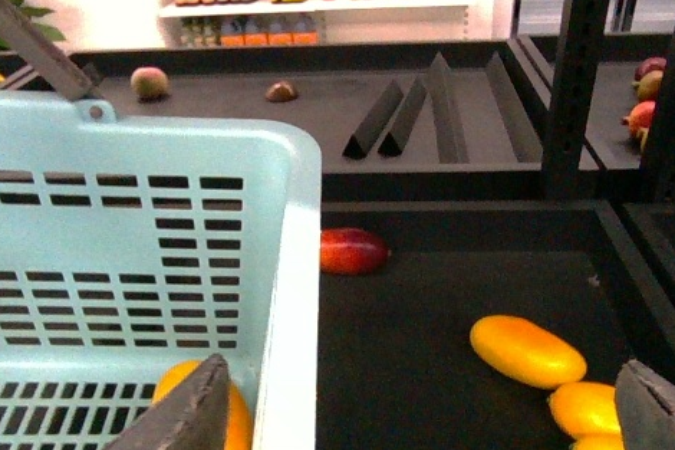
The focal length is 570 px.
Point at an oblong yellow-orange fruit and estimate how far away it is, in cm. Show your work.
Position in the image: (533, 357)
Edges: (474, 326), (579, 379)
Apparent size = √((579 − 474)² + (379 − 326)²) = 118 px
True size ≈ 12.3 cm
Distance from the camera = focal length × true size ÷ apparent size = 570 × 12.3 ÷ 118 = 59.4 cm
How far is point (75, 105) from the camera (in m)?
0.307
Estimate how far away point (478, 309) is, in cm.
72.5
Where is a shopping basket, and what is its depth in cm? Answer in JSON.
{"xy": [95, 246], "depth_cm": 35.9}
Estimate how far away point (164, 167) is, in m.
0.327
